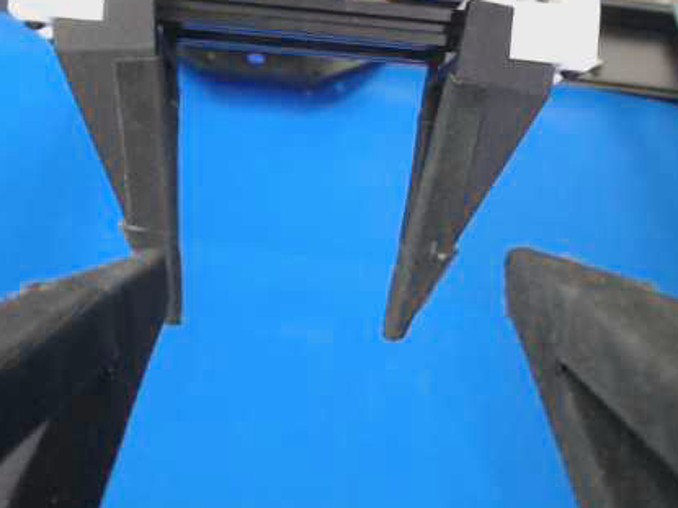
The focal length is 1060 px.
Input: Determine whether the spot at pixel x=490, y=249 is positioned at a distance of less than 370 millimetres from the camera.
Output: nope
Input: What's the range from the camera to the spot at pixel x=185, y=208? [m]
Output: 0.634 metres
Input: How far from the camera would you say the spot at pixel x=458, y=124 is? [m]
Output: 0.234 metres
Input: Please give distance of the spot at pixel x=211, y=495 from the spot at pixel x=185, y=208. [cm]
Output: 21.2 centimetres
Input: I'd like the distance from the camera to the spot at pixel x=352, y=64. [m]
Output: 0.765 metres
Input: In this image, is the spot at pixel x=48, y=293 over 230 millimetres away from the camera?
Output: nope
